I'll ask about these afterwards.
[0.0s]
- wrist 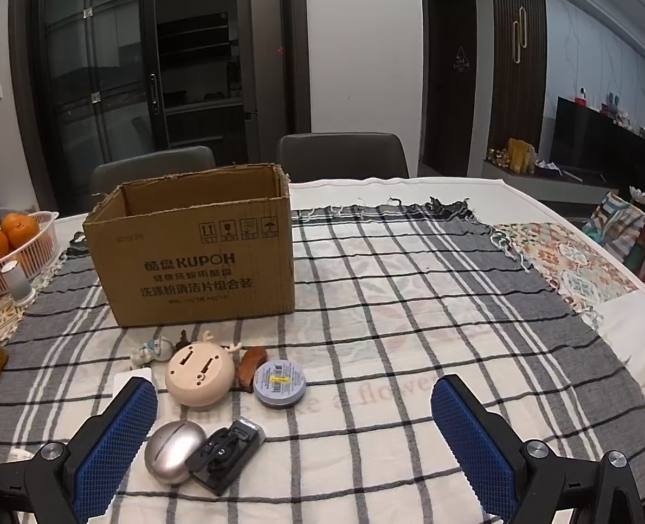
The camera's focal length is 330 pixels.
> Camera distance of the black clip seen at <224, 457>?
8 inches
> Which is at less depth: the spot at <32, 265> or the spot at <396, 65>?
the spot at <32, 265>
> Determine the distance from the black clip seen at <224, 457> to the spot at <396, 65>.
68 inches
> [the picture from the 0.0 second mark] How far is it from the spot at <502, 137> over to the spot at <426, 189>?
93 inches
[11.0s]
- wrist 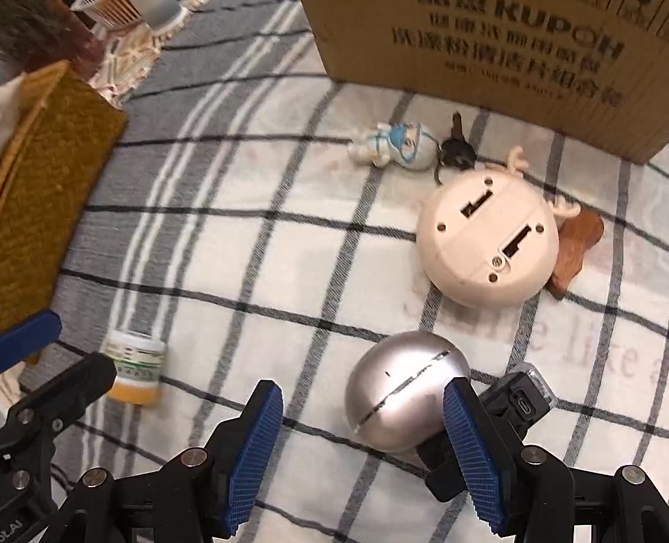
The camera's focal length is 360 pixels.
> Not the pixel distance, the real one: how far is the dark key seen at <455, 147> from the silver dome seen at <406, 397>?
6 inches
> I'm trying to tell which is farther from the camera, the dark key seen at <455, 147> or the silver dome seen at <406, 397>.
the dark key
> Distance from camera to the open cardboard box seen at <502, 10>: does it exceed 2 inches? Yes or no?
yes
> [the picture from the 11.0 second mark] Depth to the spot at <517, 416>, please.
5 inches
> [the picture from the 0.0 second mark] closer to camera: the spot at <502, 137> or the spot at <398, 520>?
the spot at <398, 520>
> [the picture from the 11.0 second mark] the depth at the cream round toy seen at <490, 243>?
6 inches
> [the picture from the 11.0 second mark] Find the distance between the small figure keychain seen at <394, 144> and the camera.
7 inches
